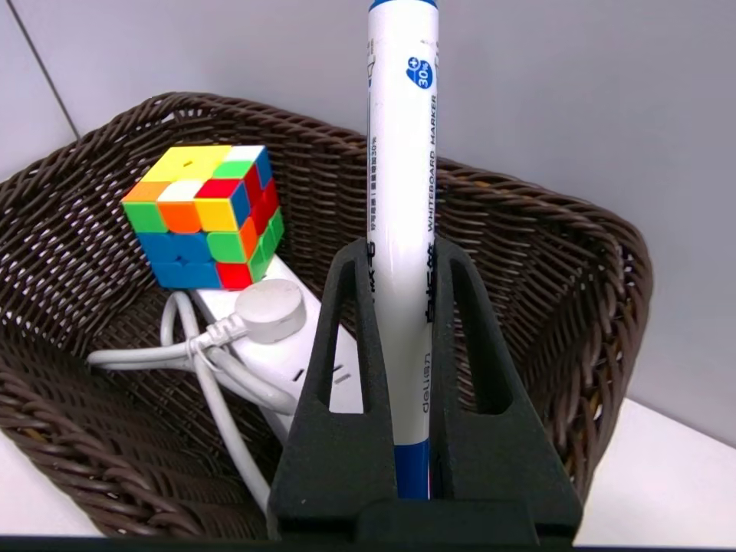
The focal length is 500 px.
What's the distance to the cube seen at (203, 215) from the camera position in centimetres? Round it.
Answer: Close to 23 cm.
I need the depth offset of the spot at pixel (100, 363) relative to the marker seen at (402, 169), please. In centimetres, please. Round it.
Answer: 13 cm.
Give the depth of the spot at pixel (188, 457) relative to the camera. In centimetres, please. Round it.
Answer: It's roughly 22 cm from the lens.
Relative to the camera, is the power strip seen at (287, 353) nearer than the spot at pixel (275, 80)?
Answer: yes
how far is the power strip seen at (287, 353) from the cube seen at (203, 215) in real life
In centimetres, please. Round it.
Answer: Looks like 8 cm.
Say how far the dark basket seen at (10, 321) is from the marker seen at (402, 169). In centimetres, please. Round it.
Answer: About 24 cm apart.
How far is the spot at pixel (2, 142) beyond the spot at pixel (319, 200) as seen from the camera in centimetres? Round it.
Answer: Looks like 15 cm.
What's the spatial distance between the spot at pixel (275, 80) and the spot at pixel (2, 142) in centimetres? Round it.
Answer: They're about 32 cm apart.
